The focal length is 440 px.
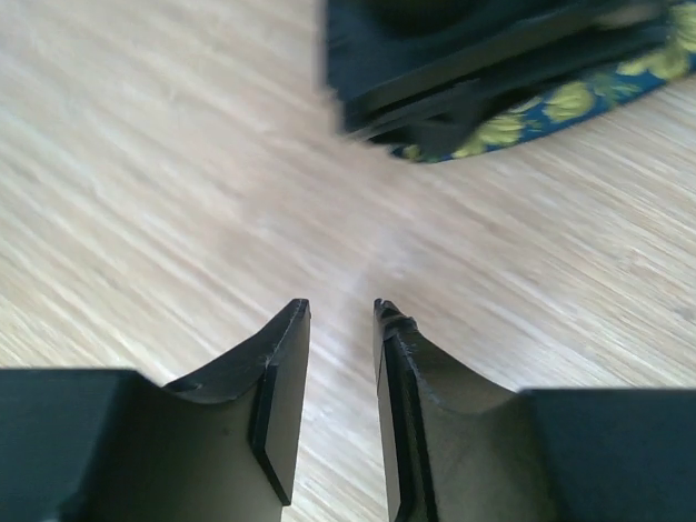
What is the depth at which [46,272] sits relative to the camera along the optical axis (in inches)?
10.47

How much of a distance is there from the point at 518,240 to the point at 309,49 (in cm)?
15.8

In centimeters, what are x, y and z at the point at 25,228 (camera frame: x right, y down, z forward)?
(-20.4, -2.1, 27.2)

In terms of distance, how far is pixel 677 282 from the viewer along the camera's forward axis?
203mm

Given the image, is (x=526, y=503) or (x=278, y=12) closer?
(x=526, y=503)

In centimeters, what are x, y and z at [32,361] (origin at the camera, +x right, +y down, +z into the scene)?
(-19.2, 6.1, 26.1)

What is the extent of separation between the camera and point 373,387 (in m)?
0.22

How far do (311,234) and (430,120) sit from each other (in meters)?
0.09

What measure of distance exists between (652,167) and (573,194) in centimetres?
3.9

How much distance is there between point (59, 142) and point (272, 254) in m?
0.16

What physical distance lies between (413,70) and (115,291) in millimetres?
217

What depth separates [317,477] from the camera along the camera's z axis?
22.3 centimetres

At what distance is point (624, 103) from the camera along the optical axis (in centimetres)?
21.5

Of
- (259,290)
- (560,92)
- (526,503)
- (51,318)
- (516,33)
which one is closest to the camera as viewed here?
(526,503)

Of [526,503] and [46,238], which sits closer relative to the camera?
[526,503]

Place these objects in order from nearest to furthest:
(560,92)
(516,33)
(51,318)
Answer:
(516,33), (560,92), (51,318)

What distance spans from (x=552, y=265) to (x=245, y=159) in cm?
17.4

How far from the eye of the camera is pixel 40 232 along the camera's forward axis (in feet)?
0.88

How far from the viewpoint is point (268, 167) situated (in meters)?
0.25

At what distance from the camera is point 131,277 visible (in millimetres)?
255

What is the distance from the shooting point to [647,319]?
0.20 meters

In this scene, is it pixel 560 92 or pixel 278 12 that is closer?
pixel 560 92

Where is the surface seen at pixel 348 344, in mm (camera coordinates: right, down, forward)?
(0, 44, 227)
